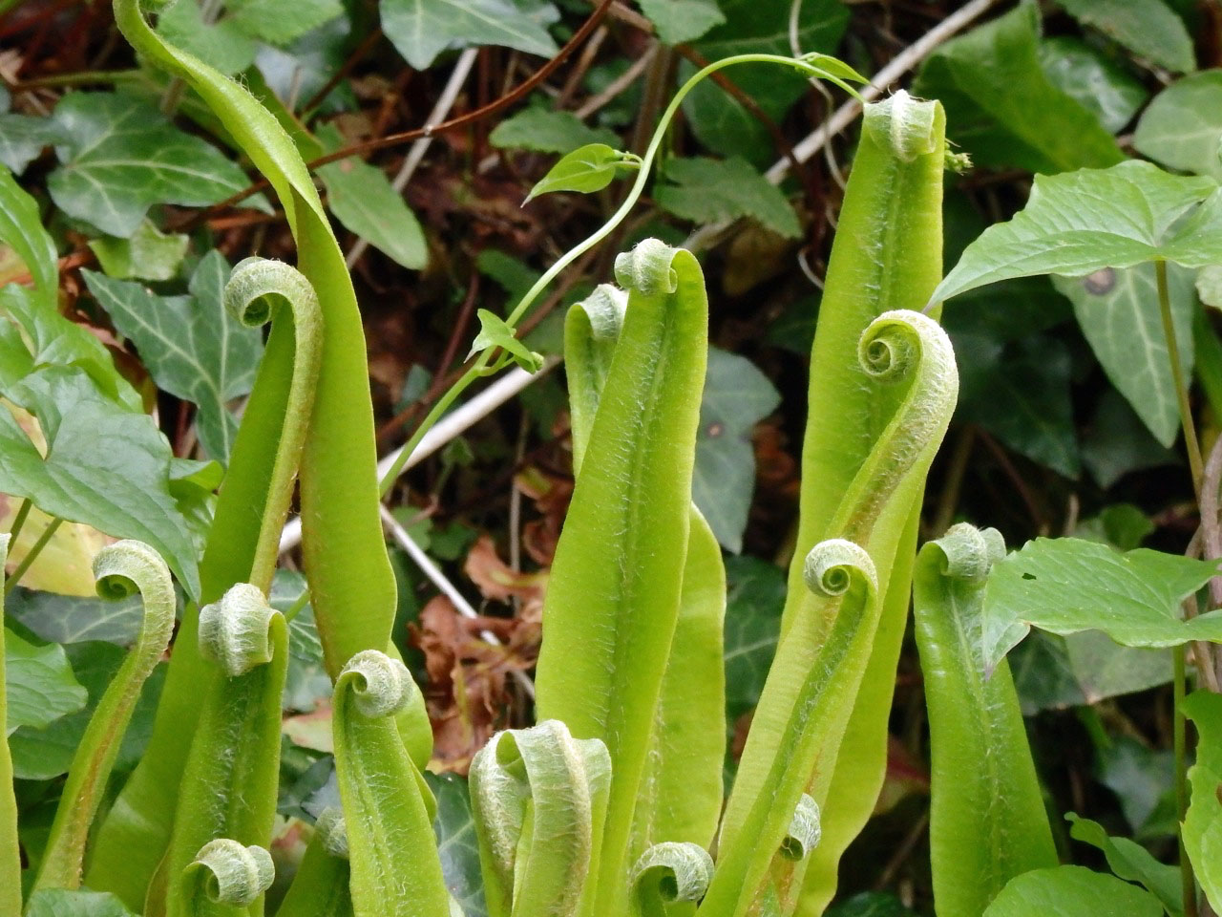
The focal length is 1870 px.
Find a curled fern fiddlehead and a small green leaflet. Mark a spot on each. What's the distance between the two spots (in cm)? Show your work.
Curled fern fiddlehead: pixel (113, 704), depth ≈ 44.7 cm
Small green leaflet: pixel (190, 344), depth ≈ 61.7 cm
Gap in the image plane ≈ 9.9 cm
Depth gap = 61.7 - 44.7 = 17.0 cm
Straight-line distance = √(gap in the image plane² + depth gap²) = √(9.9² + 17.0²) = 19.7 cm
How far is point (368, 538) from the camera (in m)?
0.456
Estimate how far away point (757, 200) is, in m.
0.733
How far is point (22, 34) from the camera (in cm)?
75.9
